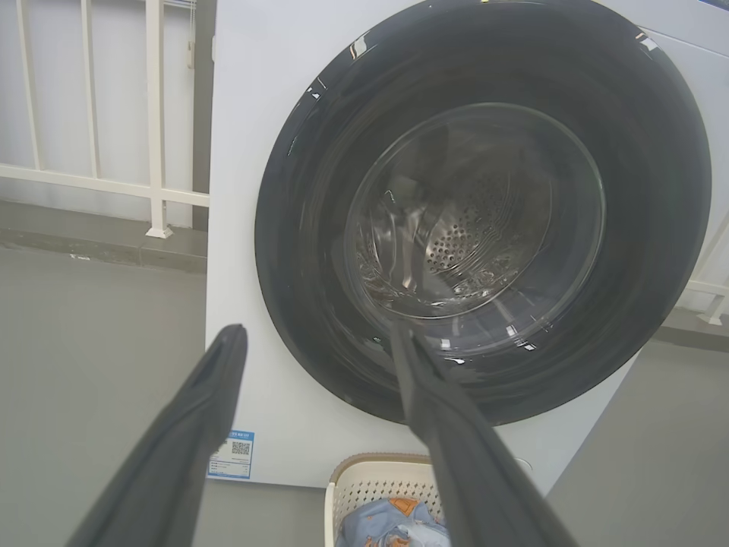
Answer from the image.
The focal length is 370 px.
I'd like the distance from the camera to the spot at (x=624, y=453). In inches, please. Roughly is fine. Just the number.
=> 33
Estimate depth: the spot at (x=397, y=260). In inches, please. Roughly is fine. Just the number.
=> 19
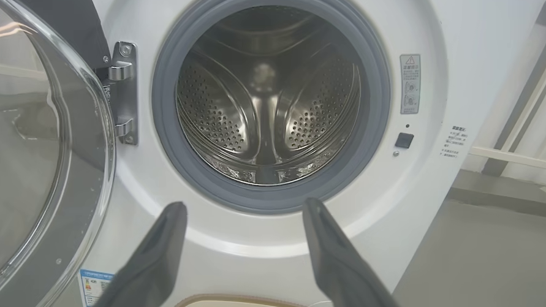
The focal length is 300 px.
I'd like the distance from the camera to the spot at (x=396, y=282). In inches, please. Roughly is fine. Just the number.
=> 22
Estimate depth: the spot at (x=167, y=35). In inches, please. Roughly is fine. Just the number.
=> 14
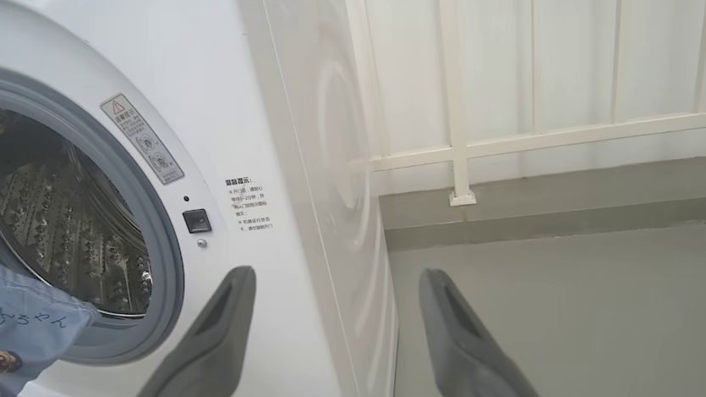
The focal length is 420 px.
I'd like the distance from the camera to the spot at (x=341, y=294). In inches, please. Roughly is fine. Just the number.
=> 16
Estimate depth: the spot at (x=390, y=77). In inches, please. Roughly is fine. Just the number.
=> 43
